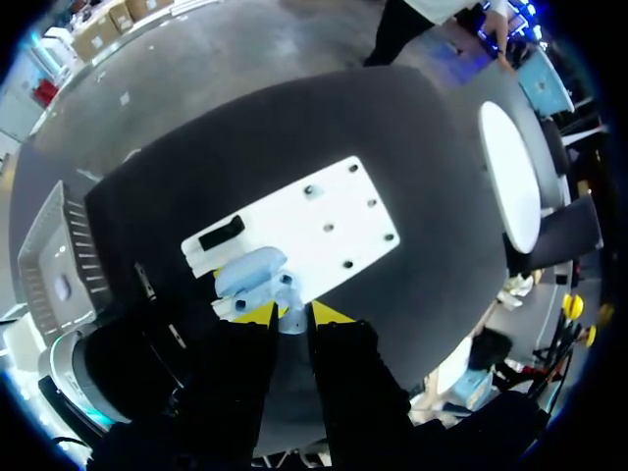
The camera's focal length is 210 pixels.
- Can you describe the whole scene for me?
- A fisheye view looks down on a dark table with a white board that has several small holes or knobs in it, and a pale blue object rests at one end of the board. A light grey slotted basket sits to the left and a white oval object is on the right. Beyond the table there is a grey floor with cardboard boxes, and a person in dark trousers is partly visible at the top.
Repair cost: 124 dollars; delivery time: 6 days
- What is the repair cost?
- 124 dollars
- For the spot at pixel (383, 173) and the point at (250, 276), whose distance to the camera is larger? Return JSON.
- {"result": "spot at pixel (383, 173)"}
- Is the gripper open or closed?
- The gripper looks at least partly open, with a gap between its two dark fingers.
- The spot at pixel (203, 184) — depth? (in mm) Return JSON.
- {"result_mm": 273}
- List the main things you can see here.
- White board, pale blue object, grey basket, white oval object, dark table, cardboard boxes, person
